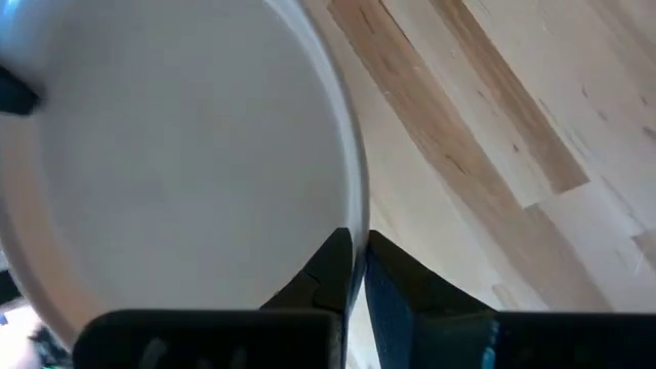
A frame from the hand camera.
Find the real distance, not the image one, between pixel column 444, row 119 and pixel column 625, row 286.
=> I get 0.161 m.
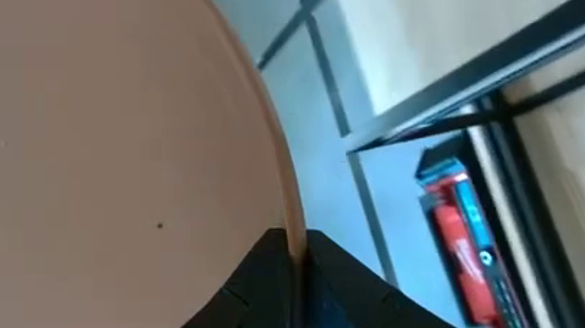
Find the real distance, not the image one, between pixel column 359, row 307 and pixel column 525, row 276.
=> I get 0.381 m.
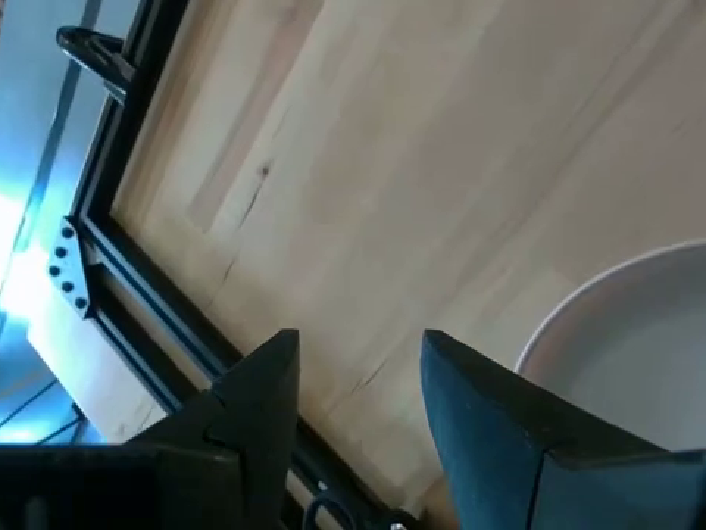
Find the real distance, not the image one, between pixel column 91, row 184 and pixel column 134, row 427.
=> I get 0.200 m.
